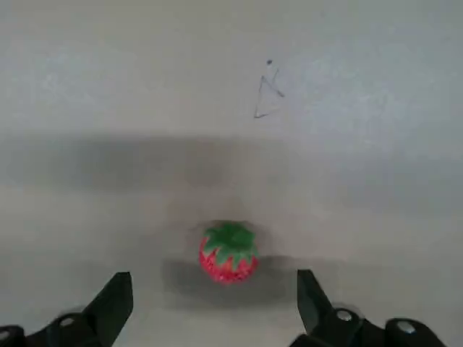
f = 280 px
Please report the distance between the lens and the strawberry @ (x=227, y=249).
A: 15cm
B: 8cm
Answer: A: 15cm
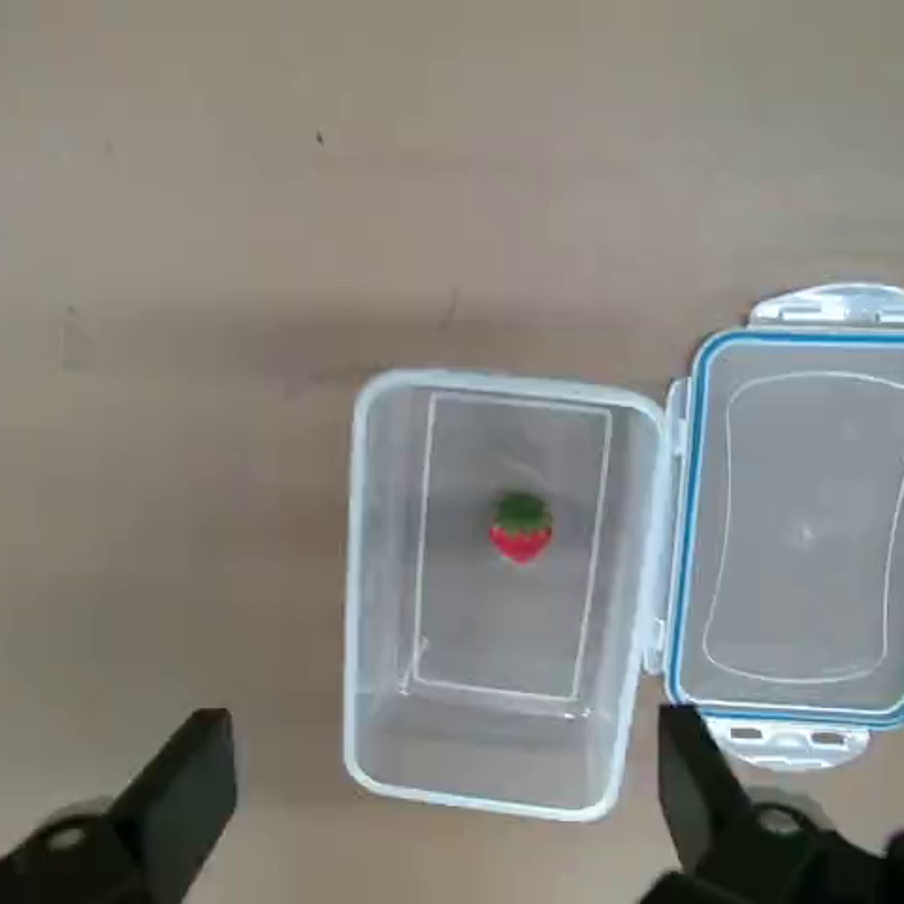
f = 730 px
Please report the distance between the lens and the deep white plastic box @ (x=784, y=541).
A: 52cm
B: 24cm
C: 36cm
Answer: C: 36cm
